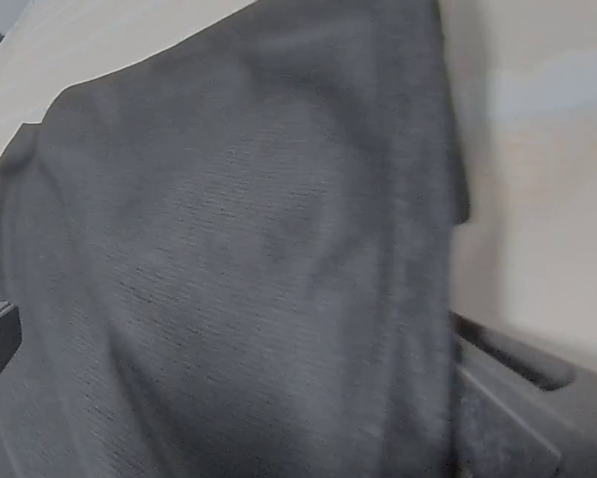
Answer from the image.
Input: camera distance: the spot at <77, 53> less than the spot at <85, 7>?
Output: yes
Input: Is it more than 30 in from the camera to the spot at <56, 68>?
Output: no
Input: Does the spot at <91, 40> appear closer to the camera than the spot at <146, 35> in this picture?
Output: no
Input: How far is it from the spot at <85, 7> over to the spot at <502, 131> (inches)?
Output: 19.1
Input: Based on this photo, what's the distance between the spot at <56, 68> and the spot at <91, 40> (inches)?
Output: 2.9
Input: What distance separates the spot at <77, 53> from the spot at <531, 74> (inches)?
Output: 14.7
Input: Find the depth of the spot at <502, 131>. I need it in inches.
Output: 3.7
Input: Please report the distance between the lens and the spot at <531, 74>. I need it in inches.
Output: 3.6
